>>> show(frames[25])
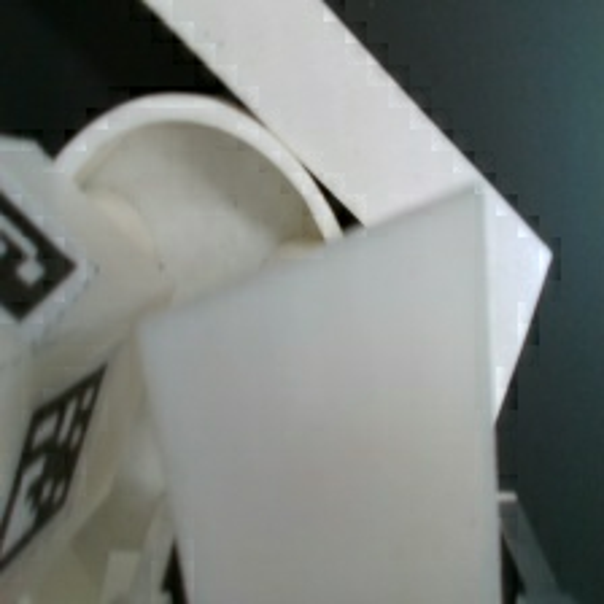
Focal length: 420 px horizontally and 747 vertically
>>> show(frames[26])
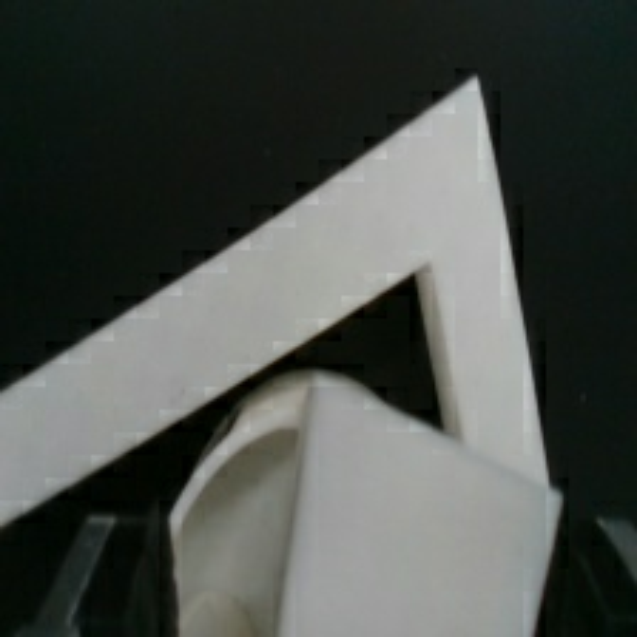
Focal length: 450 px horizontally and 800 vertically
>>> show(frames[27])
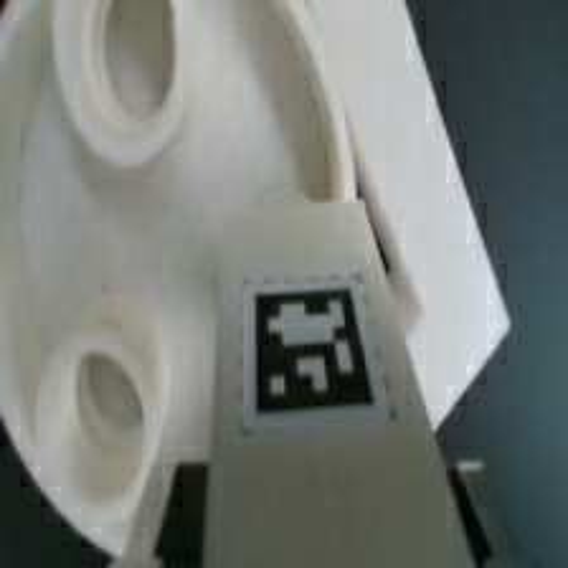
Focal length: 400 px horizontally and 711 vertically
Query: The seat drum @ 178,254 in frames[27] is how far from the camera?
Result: 12.7 cm
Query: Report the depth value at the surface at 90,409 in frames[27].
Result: 13.1 cm
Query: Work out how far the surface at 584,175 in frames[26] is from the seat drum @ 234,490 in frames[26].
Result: 12.5 cm
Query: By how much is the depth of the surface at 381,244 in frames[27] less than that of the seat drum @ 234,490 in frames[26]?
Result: 2.3 cm
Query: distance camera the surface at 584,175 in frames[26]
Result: 14.4 cm
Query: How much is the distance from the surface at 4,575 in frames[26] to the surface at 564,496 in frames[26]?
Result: 19.3 cm
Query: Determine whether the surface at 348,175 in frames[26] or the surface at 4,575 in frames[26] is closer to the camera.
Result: The surface at 348,175 in frames[26]
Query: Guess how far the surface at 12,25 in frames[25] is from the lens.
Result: 11.9 cm
